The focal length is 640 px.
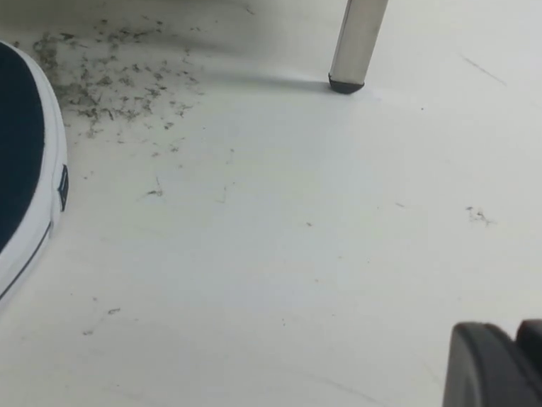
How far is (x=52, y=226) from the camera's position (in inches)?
10.45

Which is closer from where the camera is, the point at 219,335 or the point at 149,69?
the point at 219,335

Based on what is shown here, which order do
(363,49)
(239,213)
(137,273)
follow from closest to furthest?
1. (137,273)
2. (239,213)
3. (363,49)

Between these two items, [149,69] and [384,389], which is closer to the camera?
[384,389]

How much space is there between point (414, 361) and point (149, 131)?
6.94 inches

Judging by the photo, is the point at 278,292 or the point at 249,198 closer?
the point at 278,292

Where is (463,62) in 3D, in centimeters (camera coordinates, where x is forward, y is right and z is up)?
(45.3, 13.3, 9.7)

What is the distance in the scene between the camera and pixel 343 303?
274 millimetres

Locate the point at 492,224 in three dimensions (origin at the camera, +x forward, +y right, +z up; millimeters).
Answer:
(330, 112, -11)

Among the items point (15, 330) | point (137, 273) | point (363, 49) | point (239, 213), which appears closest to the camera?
point (15, 330)

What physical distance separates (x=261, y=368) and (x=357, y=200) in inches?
4.52

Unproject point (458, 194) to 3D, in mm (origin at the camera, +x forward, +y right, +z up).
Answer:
(343, 98, 5)

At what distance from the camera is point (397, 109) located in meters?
0.39

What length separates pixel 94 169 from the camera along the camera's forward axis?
1.011ft

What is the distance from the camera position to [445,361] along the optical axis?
26.2 centimetres

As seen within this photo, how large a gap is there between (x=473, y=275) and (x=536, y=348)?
0.21m

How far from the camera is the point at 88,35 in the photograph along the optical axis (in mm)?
396

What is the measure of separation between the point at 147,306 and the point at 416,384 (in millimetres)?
110

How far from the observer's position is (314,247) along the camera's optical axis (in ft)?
0.97

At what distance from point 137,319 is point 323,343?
7.5cm

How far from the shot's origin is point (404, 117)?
0.39 m

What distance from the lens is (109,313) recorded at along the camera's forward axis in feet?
0.82

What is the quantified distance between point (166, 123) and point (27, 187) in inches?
4.44
